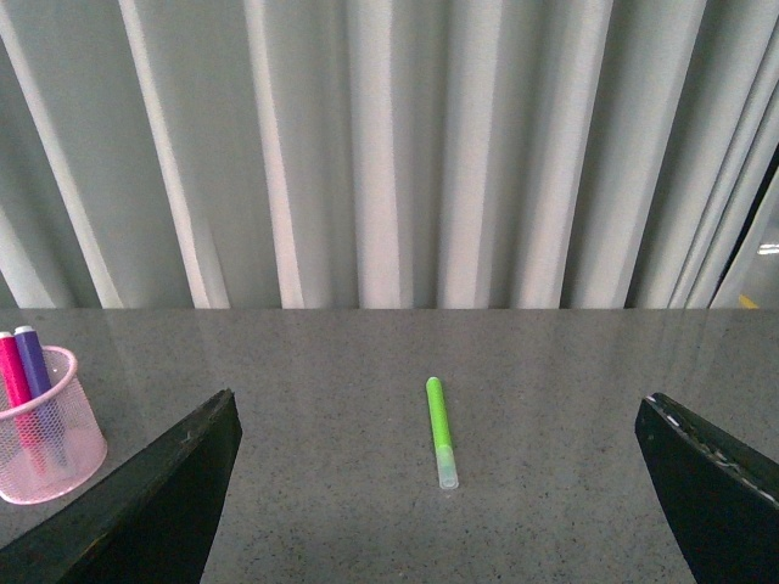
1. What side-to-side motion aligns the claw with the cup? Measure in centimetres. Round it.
Left: 28 cm.
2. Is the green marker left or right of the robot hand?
Right.
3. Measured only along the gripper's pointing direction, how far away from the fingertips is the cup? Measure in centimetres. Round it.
Approx. 19 cm.
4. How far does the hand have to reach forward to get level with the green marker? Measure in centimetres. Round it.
Approx. 25 cm.
